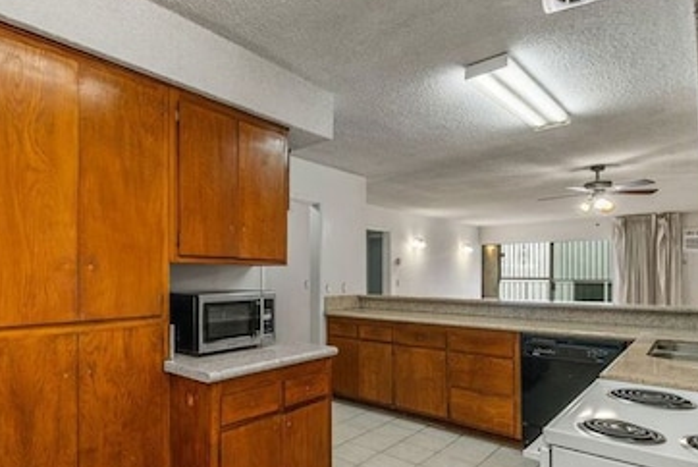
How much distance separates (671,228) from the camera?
8356mm

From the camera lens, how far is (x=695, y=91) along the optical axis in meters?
3.20

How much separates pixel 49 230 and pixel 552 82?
2879mm

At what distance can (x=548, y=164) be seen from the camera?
5.16m

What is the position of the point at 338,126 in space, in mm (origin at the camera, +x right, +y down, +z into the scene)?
(-120, -830, 3618)

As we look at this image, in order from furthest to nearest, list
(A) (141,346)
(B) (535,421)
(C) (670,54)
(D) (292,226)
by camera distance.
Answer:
(D) (292,226), (B) (535,421), (C) (670,54), (A) (141,346)

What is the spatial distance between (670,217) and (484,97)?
6.90m

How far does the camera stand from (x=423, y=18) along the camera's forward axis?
2184 millimetres

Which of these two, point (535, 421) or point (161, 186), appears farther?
point (535, 421)

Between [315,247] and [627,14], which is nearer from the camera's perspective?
[627,14]

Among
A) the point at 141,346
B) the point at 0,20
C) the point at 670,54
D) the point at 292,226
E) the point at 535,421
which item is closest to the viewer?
the point at 0,20

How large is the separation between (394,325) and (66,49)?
3.37m

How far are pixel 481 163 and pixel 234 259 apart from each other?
3339mm

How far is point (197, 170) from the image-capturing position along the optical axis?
2.17 meters

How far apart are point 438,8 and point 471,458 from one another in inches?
115

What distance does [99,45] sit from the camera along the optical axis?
1.74 m

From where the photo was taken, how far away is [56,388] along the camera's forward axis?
1568mm

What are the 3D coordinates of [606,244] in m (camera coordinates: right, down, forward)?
(5.04, 0.27, 9.81)

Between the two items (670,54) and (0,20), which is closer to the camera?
(0,20)

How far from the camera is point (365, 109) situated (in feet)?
10.8

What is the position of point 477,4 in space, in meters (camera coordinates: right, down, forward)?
(0.53, -0.98, 2.10)

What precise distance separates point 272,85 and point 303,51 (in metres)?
0.26

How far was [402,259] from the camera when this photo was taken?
8.38 metres
